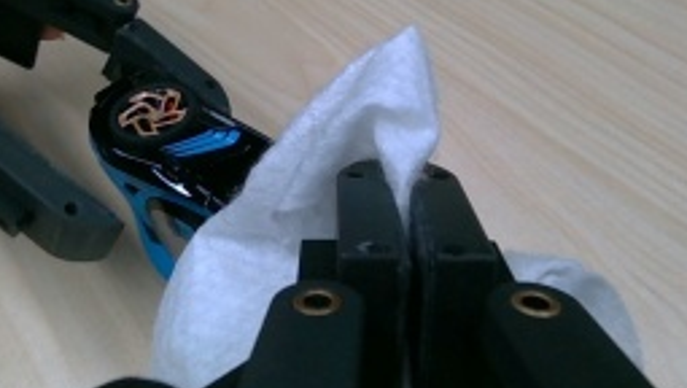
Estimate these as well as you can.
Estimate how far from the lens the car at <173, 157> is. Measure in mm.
Depth: 136 millimetres.
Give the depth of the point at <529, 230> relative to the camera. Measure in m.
It's roughly 0.195 metres from the lens.
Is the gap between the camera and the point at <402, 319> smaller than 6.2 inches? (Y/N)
Y.
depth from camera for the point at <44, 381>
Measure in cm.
16.8 centimetres from the camera.
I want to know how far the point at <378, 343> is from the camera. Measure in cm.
Close to 7.5 centimetres.
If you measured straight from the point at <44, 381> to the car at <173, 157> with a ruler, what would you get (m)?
My estimate is 0.084 metres.
